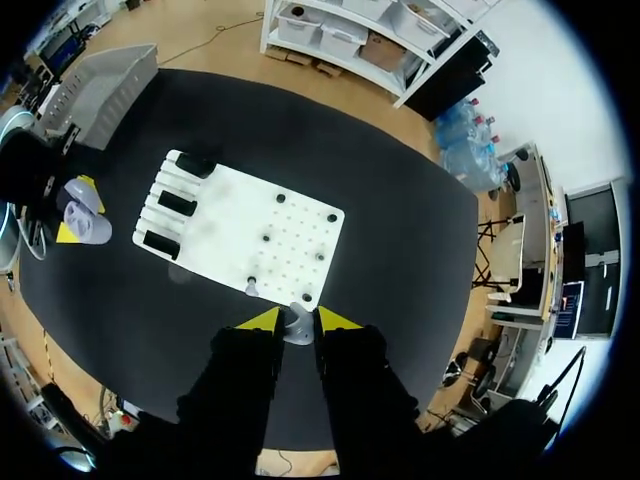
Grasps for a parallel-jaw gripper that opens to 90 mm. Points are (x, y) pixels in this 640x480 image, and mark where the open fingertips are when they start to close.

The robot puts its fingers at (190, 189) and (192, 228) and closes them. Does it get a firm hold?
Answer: Yes

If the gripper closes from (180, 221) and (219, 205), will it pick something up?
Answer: No

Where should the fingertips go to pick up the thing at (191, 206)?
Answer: [[176, 220], [187, 192]]

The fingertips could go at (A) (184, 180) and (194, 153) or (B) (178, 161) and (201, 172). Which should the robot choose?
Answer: A

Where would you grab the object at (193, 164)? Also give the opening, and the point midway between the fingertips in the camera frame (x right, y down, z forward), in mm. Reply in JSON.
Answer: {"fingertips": [[190, 183], [206, 155]], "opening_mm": 48, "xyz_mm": [-158, -93, 268]}

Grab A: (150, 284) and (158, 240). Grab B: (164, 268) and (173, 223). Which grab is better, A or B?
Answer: B

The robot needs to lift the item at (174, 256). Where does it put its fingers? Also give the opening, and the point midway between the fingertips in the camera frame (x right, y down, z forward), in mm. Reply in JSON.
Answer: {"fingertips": [[162, 259], [171, 231]], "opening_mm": 42, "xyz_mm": [-193, 17, 246]}

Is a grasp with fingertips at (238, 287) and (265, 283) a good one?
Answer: Yes

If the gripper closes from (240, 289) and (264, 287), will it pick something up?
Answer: Yes

